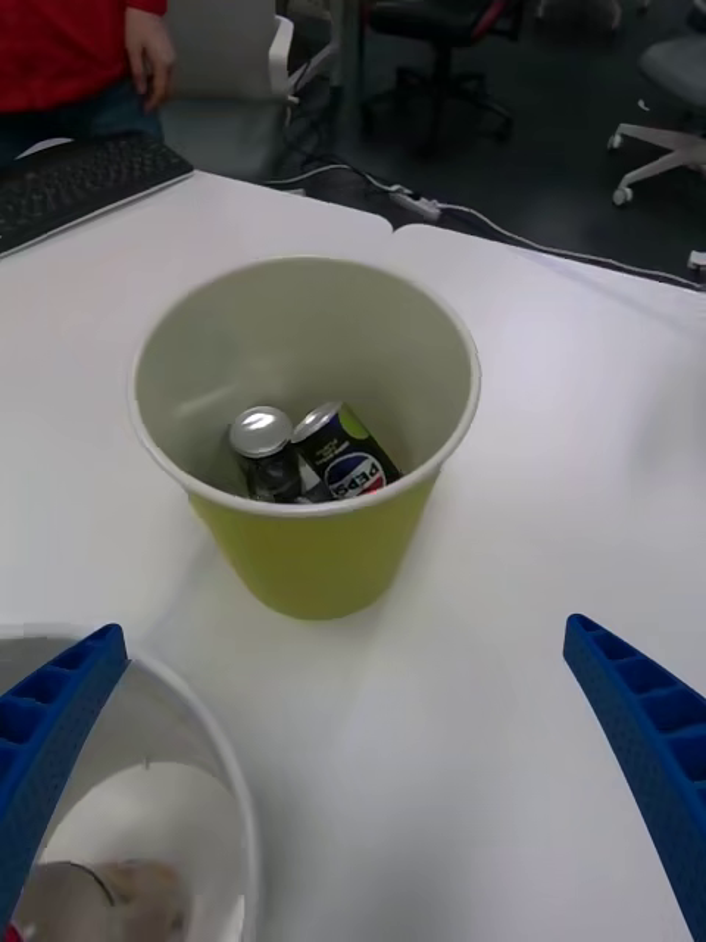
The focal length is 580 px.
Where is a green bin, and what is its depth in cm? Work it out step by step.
Pixel: (315, 567)
Endpoints: (223, 553), (367, 264)
Size in the image = √((367 - 223)² + (553 - 264)²) = 323 px
Physical size ≈ 21.9 cm
Distance = focal length · physical size / size in the image = 580 · 21.9 / 323 = 39.3 cm
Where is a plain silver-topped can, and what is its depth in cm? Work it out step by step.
Pixel: (264, 445)
Endpoints: (238, 461), (295, 449)
Size in the image = √((295 - 238)² + (461 - 449)²) = 58 px
Physical size ≈ 4.6 cm
Distance = focal length · physical size / size in the image = 580 · 4.6 / 58 = 46.0 cm
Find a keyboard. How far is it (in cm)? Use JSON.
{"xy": [75, 184], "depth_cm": 83.5}
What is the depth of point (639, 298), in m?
0.714
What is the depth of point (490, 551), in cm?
52.9
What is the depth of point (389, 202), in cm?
240.7
